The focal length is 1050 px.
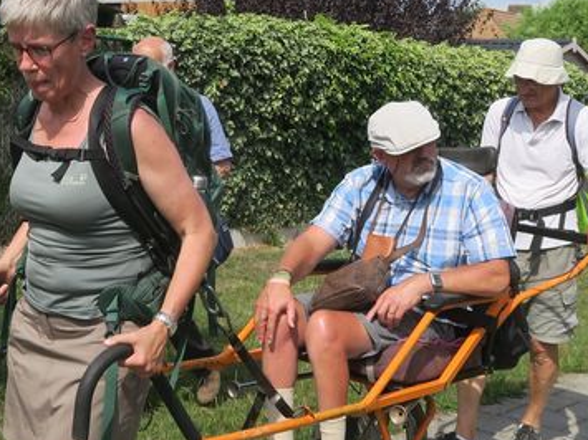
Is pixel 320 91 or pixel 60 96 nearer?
pixel 60 96

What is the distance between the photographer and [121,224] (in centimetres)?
293

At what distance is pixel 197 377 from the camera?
6.32m

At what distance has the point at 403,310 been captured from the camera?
3.88m

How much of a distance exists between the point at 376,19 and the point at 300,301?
1493 centimetres

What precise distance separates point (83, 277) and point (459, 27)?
1811cm

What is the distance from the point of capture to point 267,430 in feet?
11.2

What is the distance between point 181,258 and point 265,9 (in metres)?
15.6

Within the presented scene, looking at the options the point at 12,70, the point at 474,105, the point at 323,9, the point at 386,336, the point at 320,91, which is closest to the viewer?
the point at 386,336

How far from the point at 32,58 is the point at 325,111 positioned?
951cm

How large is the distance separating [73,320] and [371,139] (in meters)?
1.65

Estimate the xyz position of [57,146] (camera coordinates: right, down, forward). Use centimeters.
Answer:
(-67, -21, 298)

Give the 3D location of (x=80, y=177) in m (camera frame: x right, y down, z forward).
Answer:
(-0.59, -0.12, 2.89)

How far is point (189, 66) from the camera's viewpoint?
10.8 m

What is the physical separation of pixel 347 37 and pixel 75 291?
967cm

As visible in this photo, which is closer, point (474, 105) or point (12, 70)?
point (12, 70)

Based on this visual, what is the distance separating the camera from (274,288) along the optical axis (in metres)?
3.87

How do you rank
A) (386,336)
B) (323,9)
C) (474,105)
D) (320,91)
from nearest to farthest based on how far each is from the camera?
1. (386,336)
2. (320,91)
3. (474,105)
4. (323,9)

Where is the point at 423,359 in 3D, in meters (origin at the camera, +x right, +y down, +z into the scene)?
(0.51, 0.55, 4.13)

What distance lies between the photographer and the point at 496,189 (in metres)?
5.76

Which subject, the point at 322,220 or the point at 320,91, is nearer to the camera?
the point at 322,220

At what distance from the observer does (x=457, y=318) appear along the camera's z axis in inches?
171

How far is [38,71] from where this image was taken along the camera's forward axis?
112 inches
